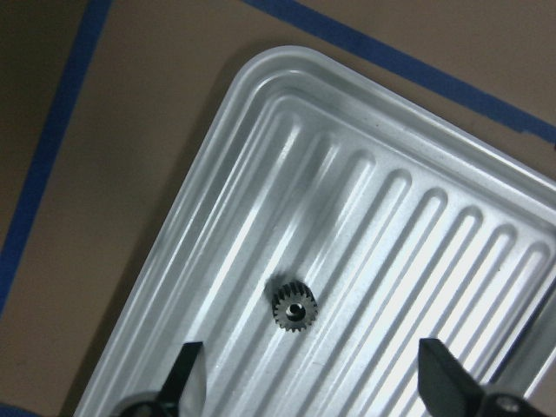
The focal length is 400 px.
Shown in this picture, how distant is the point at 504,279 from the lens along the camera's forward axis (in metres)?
0.202

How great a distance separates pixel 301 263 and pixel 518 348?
0.122 meters

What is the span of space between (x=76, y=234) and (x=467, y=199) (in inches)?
7.43

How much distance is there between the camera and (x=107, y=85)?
183mm

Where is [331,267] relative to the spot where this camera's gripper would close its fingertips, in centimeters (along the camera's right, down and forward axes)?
(1.4, -2.9, 3.8)

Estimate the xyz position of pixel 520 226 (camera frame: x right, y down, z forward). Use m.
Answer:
(0.118, 0.009, 0.198)

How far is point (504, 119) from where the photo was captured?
0.624ft

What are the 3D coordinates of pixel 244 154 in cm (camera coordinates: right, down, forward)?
(-1.6, -2.5, 18.8)

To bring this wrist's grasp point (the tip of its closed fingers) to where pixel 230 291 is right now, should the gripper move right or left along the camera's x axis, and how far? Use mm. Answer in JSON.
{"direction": "left", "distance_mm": 36}

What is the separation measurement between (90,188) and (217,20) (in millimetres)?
97

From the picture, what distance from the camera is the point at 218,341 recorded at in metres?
0.203

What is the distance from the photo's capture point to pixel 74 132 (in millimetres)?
186

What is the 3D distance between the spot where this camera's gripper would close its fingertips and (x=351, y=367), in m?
0.059

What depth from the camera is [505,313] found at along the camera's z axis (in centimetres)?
20.5

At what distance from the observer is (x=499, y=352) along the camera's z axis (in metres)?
0.208

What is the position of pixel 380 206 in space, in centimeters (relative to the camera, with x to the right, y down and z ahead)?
(4.8, -0.1, 19.4)

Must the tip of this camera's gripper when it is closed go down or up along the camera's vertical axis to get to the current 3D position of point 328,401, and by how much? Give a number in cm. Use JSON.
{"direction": "down", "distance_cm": 4.3}

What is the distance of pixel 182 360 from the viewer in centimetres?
13.3

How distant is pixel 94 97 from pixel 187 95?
0.042m

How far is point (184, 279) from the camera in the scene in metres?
0.197

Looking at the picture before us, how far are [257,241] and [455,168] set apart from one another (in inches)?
3.96

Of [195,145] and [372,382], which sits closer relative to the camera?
[195,145]

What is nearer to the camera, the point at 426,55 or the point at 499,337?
the point at 426,55

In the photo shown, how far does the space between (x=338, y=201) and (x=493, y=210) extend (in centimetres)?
7.6
